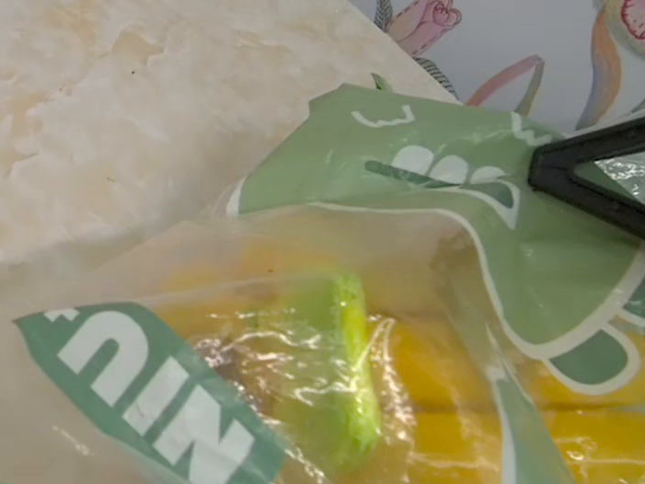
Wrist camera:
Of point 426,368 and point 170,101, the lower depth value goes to point 426,368.
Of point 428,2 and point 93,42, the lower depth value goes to point 93,42.
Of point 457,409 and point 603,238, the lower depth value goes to point 457,409.
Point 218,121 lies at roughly 15.4 in from the camera.
